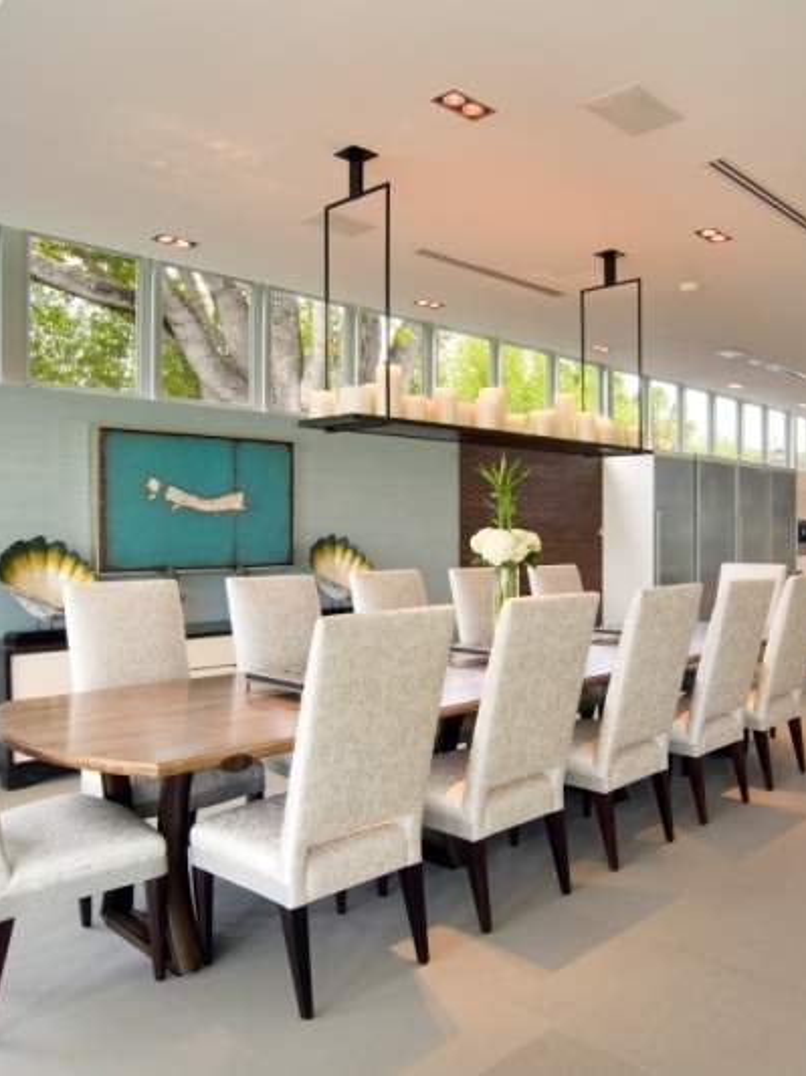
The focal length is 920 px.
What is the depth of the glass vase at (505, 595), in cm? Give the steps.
Endpoints: (503, 565), (500, 615)
True size ≈ 21.4 cm
Size in the image = √((503 − 500)² + (615 − 565)²) = 50 px
Distance from the camera = focal length × true size ÷ size in the image = 920 × 21.4 ÷ 50 = 393.8 cm
